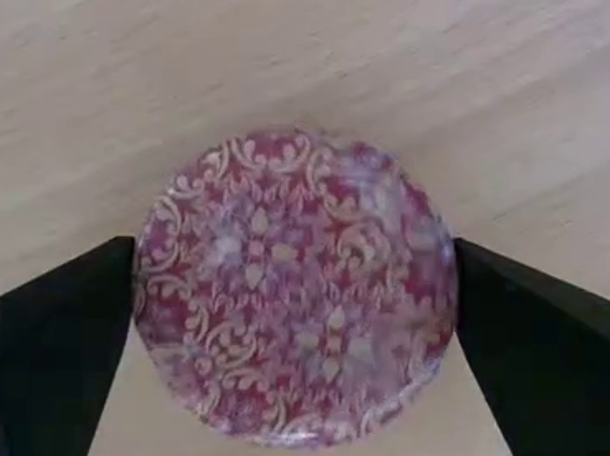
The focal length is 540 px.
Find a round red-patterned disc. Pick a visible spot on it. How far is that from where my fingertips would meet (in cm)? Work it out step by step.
Where the fingertips would meet: pixel (295, 265), depth ≈ 11.0 cm
Round red-patterned disc: pixel (298, 276), depth ≈ 8.2 cm
Ahead = object depth - fingertip depth = 8.2 - 11.0 = -2.8 cm
Right of the fingertips ≈ -0.2 cm
Down from the fingertips ≈ -0.3 cm
Straight-line distance = √(ahead² + right² + down²) = √((-2.8)² + (-0.2)² + (-0.3)²) = 2.8 cm
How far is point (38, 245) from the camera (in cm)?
13.3
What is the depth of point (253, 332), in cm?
8.3
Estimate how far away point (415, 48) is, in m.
0.12
